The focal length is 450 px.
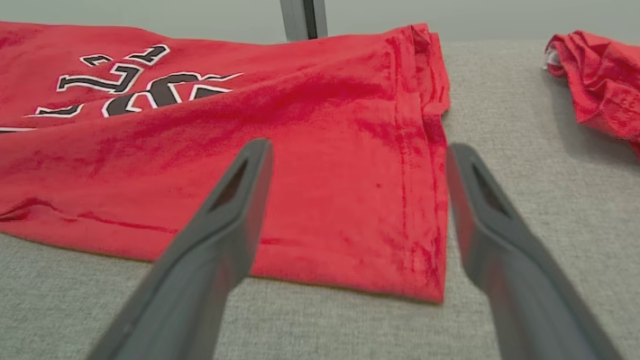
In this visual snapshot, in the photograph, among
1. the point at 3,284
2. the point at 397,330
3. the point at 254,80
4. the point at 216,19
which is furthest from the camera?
the point at 216,19

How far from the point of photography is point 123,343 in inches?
2.60

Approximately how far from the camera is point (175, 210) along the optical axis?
0.768 ft

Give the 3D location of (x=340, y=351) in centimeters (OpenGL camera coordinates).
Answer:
(0.8, -6.5, -17.8)

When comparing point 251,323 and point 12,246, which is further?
point 12,246

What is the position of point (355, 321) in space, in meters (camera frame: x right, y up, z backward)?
(0.015, -0.057, -0.186)

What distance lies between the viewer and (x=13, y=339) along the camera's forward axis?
201 mm

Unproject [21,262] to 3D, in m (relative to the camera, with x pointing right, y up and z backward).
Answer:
(-0.145, -0.039, -0.233)

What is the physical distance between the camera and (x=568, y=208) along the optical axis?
0.214 m

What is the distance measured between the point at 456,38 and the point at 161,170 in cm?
57.3

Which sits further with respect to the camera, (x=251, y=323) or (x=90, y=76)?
(x=90, y=76)

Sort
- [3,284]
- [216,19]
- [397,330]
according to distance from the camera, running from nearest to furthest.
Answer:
[397,330]
[3,284]
[216,19]

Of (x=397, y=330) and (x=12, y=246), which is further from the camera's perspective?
(x=12, y=246)

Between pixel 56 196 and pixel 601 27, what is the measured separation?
73.4cm

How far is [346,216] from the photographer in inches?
8.81

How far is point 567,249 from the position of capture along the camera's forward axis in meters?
0.196

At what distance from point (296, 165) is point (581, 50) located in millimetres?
191

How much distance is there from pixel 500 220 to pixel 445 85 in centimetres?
24.7

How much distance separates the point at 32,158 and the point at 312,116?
6.35 inches

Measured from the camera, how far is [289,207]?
23.1cm

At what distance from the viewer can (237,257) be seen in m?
0.087

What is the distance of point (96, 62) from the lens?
0.359 m

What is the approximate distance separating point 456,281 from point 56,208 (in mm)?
204
